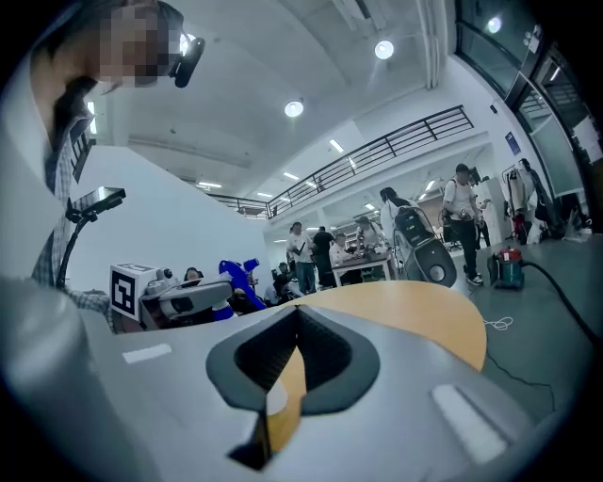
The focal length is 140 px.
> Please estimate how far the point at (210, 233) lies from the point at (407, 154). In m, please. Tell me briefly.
The distance of the point at (210, 233) from the point at (407, 154) is about 3.953 m.
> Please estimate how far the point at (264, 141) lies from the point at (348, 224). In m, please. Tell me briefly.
The distance of the point at (264, 141) from the point at (348, 224) is about 3.989 m.
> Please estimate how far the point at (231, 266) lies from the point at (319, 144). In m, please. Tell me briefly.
The distance of the point at (231, 266) from the point at (319, 144) is about 5.068 m.
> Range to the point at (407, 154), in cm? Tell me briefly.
The distance from the camera to the point at (407, 154) is 220.6 cm.
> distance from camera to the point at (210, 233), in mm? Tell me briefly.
From the lens, the point at (210, 233) is about 2143 mm away.
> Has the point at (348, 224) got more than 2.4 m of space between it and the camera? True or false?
True
